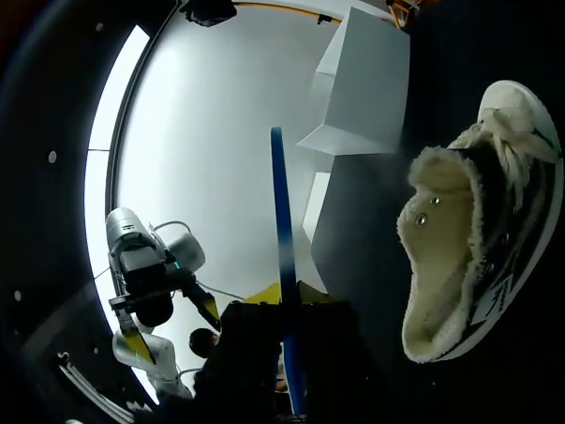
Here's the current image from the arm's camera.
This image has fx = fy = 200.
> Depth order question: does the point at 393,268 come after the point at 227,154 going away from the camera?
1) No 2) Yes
1
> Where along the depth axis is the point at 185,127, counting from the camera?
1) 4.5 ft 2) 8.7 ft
1
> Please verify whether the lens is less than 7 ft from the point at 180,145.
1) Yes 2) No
1
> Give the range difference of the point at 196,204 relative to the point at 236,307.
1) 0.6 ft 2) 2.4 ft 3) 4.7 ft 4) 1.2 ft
3
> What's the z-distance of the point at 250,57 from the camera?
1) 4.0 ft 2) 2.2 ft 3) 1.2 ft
1
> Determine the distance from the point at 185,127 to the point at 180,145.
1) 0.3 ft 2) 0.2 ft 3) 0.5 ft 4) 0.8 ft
3
